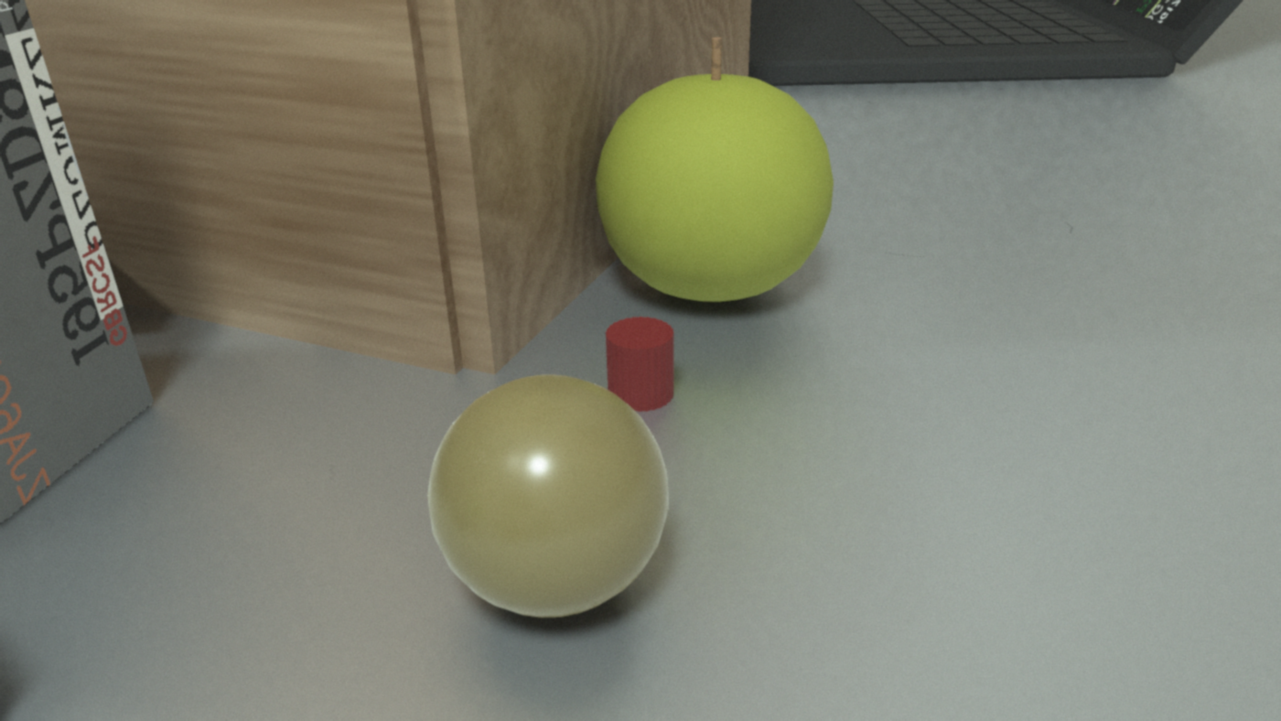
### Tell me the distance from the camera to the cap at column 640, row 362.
21.2 cm from the camera.

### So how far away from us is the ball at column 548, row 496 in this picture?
About 14.1 cm from the camera.

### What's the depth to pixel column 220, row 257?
The camera is 24.7 cm from pixel column 220, row 257.

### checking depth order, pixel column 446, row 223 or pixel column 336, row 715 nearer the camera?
Pixel column 336, row 715 is closer to the camera.

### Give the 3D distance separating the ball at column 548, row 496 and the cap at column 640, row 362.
~7.5 cm

